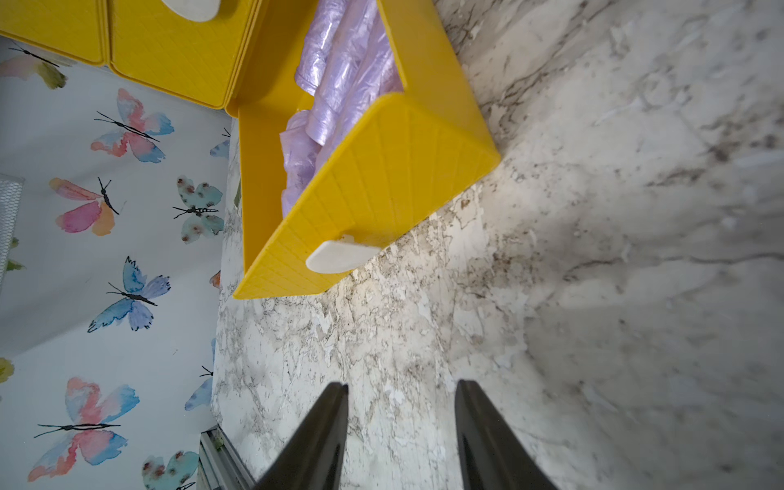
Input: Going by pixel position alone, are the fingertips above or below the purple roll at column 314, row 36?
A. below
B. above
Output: A
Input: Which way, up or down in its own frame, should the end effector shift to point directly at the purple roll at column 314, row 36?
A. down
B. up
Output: B
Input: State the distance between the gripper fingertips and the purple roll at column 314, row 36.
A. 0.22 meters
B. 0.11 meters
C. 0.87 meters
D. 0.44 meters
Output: A
